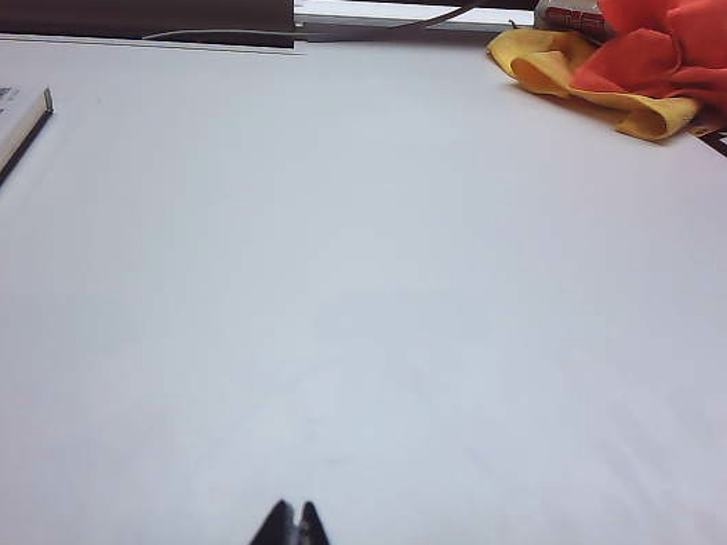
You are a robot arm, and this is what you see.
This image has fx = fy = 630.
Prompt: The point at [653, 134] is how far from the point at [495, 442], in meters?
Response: The distance from the point at [495, 442] to the point at [653, 134] is 0.38 meters.

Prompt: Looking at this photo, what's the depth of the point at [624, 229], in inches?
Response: The distance between the lens and the point at [624, 229] is 16 inches.

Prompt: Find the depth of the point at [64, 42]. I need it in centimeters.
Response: The depth of the point at [64, 42] is 62 centimeters.

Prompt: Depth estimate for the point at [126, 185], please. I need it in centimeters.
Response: The point at [126, 185] is at a depth of 41 centimeters.

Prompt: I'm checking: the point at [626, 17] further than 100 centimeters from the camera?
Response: no

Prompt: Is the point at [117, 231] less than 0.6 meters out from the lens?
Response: yes

